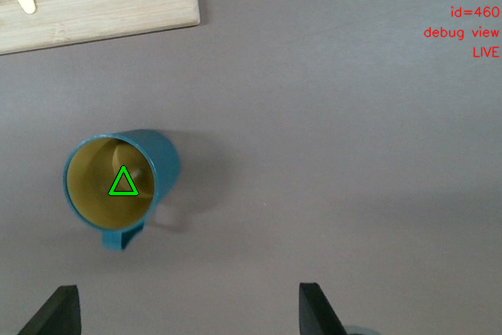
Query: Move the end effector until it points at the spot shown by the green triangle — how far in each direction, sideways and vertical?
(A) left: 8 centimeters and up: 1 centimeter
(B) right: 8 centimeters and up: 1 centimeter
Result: A
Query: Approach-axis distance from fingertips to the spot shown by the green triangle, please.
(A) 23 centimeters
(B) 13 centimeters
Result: A
